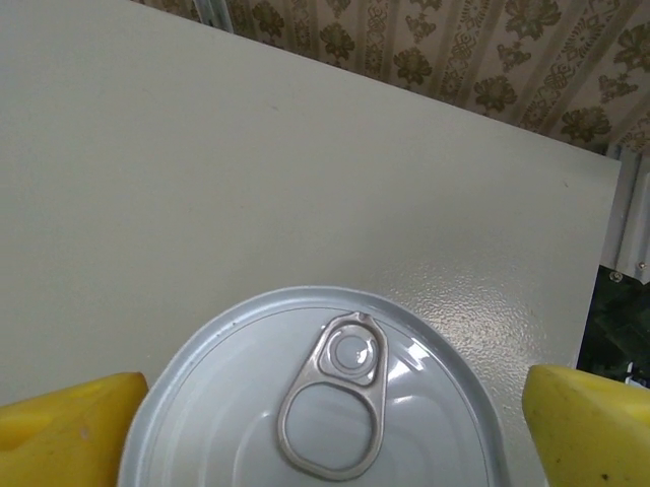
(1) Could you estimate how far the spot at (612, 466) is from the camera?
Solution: about 6.6 cm
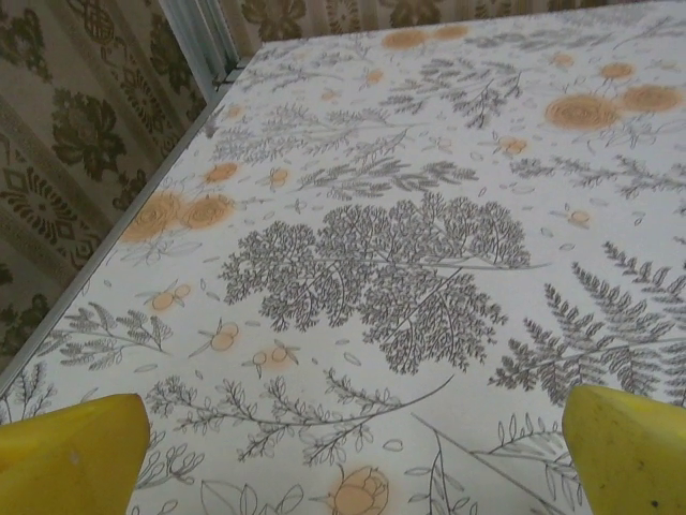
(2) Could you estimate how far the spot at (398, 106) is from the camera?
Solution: about 30.0 cm
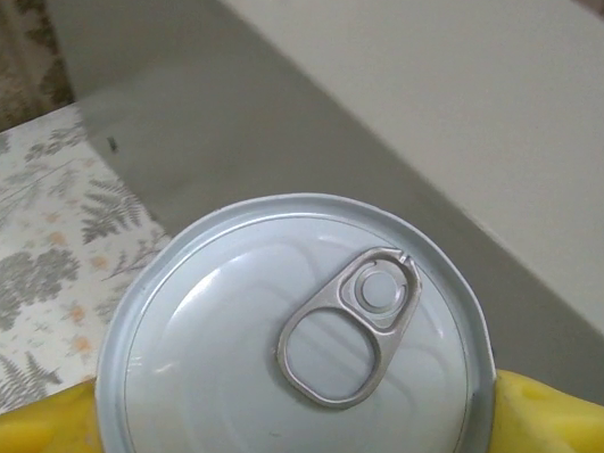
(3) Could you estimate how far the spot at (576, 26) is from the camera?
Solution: about 28.4 cm
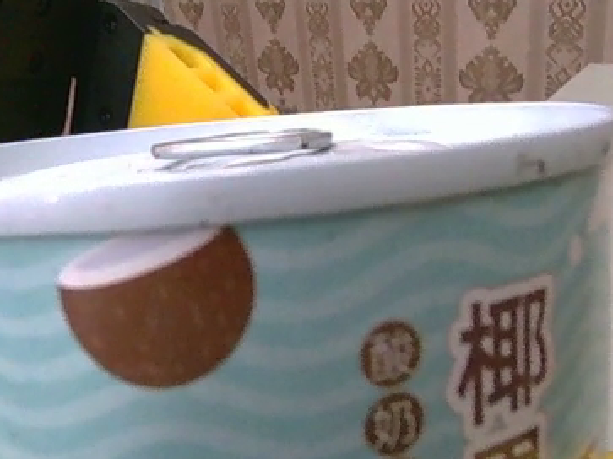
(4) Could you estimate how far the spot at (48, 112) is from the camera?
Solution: about 18.0 cm
